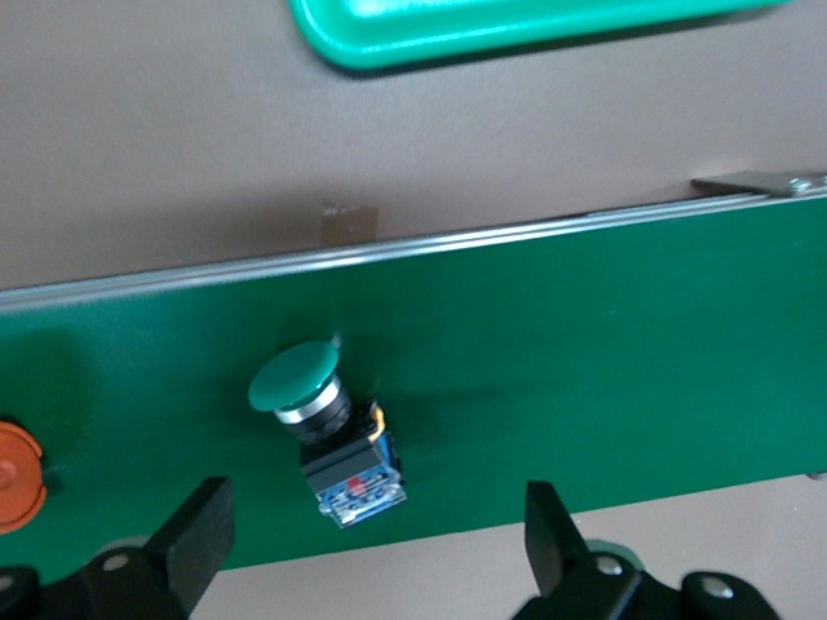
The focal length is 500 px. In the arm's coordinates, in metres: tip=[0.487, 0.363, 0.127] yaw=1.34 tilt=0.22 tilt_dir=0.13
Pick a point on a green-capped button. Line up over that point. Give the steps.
Green-capped button: pixel (291, 380)
Where the gripper would land: (380, 424)
Error right in the image ≈ -0.035 m
Error up in the image ≈ 0.019 m
Image right, in the arm's axes = (cos(yaw), sin(yaw)) = (cos(1.34), sin(1.34)) = (0.229, 0.973)
Image up, in the arm's axes = (-sin(yaw), cos(yaw)) = (-0.973, 0.229)
Move = error right * image right + error up * image up = -0.035 * (0.229, 0.973) + 0.019 * (-0.973, 0.229) = (-0.027, -0.030) m
New position = tip + move = (0.487, 0.363) + (-0.027, -0.030) = (0.460, 0.333) m
Length of the move = sqrt((-0.027)^2 + (-0.030)^2) = 0.040 m
Lined up to begin with (within 0.02 m)? 0.040 >= 0.02, so no
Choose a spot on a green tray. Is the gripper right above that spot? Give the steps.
Green tray: pixel (357, 32)
Where the gripper would land: (380, 424)
Error right in the image ≈ -0.004 m
Error up in the image ≈ 0.157 m
Image right, in the arm's axes = (cos(yaw), sin(yaw)) = (cos(1.34), sin(1.34)) = (0.229, 0.973)
Image up, in the arm's axes = (-sin(yaw), cos(yaw)) = (-0.973, 0.229)
Move = error right * image right + error up * image up = -0.004 * (0.229, 0.973) + 0.157 * (-0.973, 0.229) = (-0.154, 0.032) m
New position = tip + move = (0.487, 0.363) + (-0.154, 0.032) = (0.333, 0.395) m
Length of the move = sqrt((-0.154)^2 + 0.032^2) = 0.157 m
Lined up (within 0.02 m)? 0.157 >= 0.02, so no
